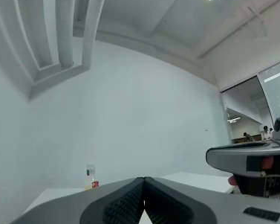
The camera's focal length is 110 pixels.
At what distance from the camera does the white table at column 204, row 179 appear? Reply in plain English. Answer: About 0.68 meters.
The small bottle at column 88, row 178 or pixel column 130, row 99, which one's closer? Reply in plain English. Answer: the small bottle at column 88, row 178
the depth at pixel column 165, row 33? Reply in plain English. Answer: The depth is 2.27 meters.
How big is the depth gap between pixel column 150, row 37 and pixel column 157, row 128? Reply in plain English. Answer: Depth difference is 0.80 meters.
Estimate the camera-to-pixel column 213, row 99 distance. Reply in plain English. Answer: 2.10 meters, roughly.
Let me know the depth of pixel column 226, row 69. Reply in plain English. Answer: Roughly 2.27 meters.
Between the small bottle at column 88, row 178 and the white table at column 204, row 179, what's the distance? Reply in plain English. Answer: ~0.79 meters
